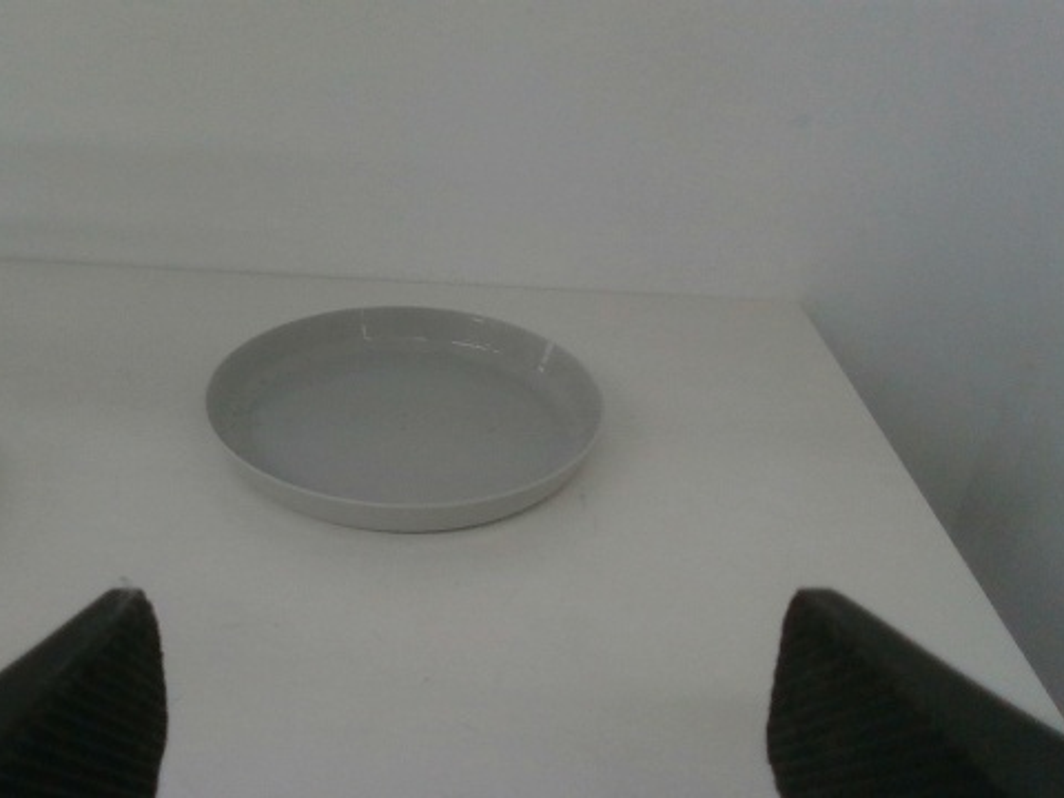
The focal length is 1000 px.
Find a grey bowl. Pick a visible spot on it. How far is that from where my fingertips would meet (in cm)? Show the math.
Where the fingertips would meet: pixel (463, 674), depth ≈ 11.9 cm
Grey bowl: pixel (406, 411), depth ≈ 48.4 cm
Ahead = object depth - fingertip depth = 48.4 - 11.9 = 36.5 cm
Right of the fingertips ≈ -0.5 cm
Down from the fingertips ≈ -2.9 cm
Total distance = √(ahead² + right² + down²) = √(36.5² + (-0.5)² + (-2.9)²) = 36.6 cm
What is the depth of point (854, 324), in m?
0.629
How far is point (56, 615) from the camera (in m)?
0.356
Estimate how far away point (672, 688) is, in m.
0.338
